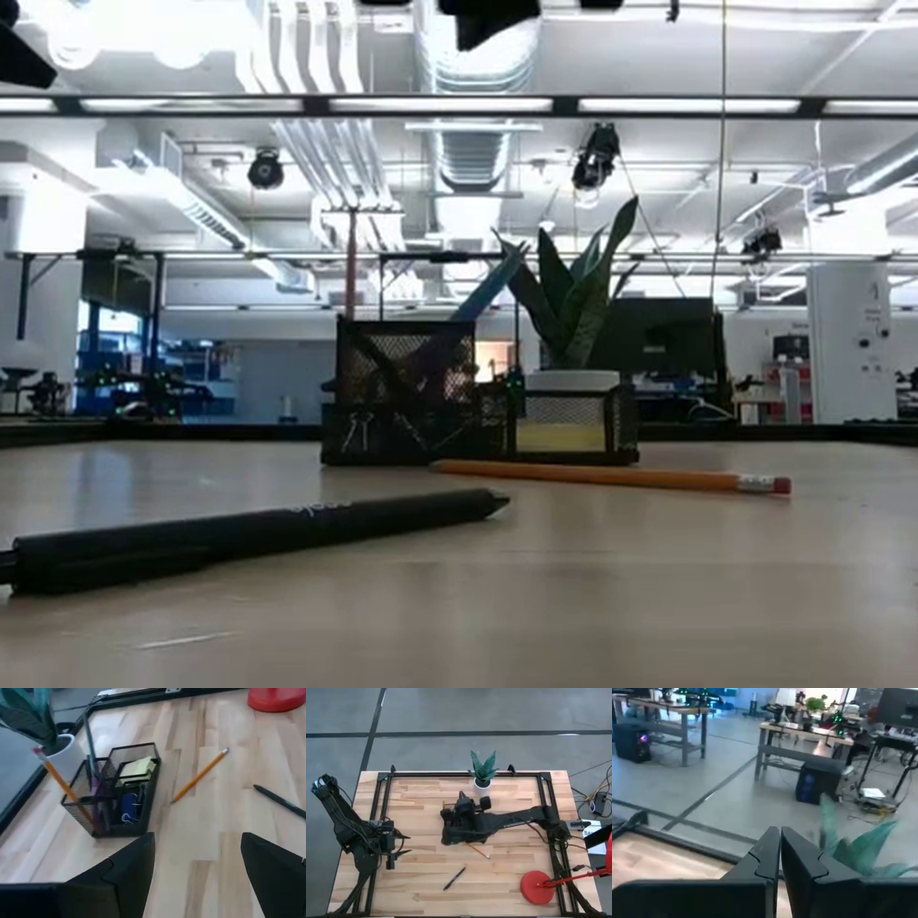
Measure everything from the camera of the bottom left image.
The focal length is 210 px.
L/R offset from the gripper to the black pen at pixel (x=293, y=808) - right 17.8 cm
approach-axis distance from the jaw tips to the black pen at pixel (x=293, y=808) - 22.4 cm
